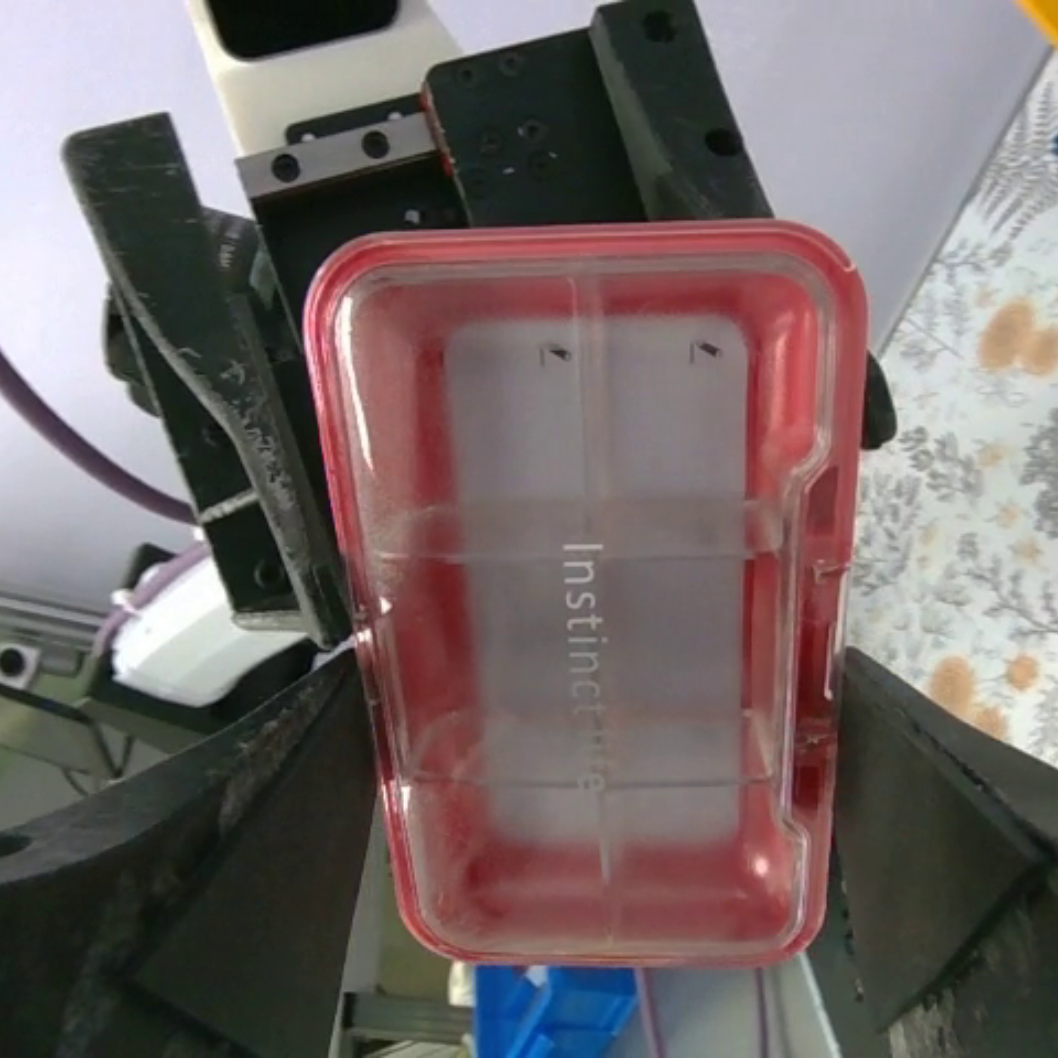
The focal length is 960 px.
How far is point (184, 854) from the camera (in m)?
0.074
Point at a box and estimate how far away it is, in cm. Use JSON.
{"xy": [591, 596], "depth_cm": 12.6}
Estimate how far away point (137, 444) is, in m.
0.765
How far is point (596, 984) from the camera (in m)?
0.801
